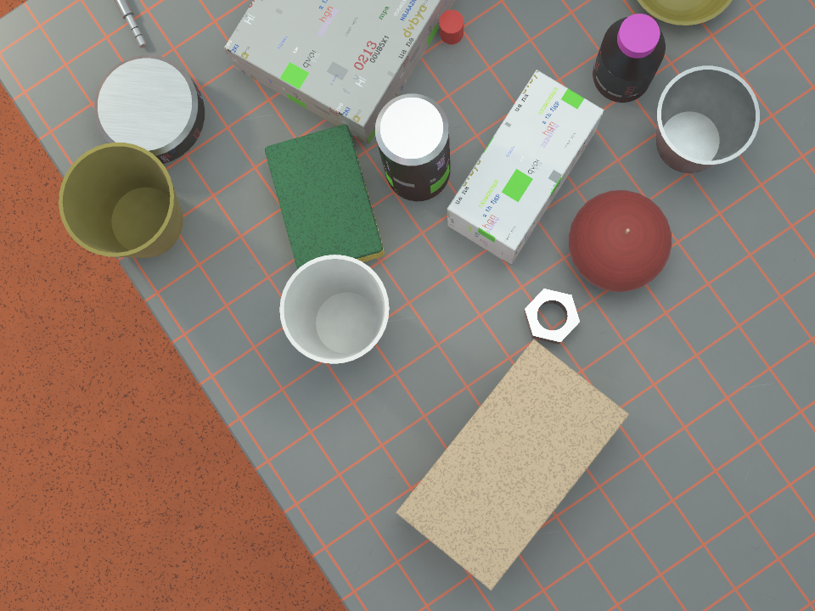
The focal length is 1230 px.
Between the bottle near 628,58 and the can near 414,146, the distance is 0.185 meters.
The depth of the bottle near 628,58 is 0.924 meters.
The image puts the can near 414,146 at a depth of 0.872 meters.
The cap near 451,27 appears at a camera distance of 0.992 meters.
From the look of it, the box near 512,464 is 0.890 meters from the camera.
From where the picture was taken, point 643,123 is about 1.003 meters away.
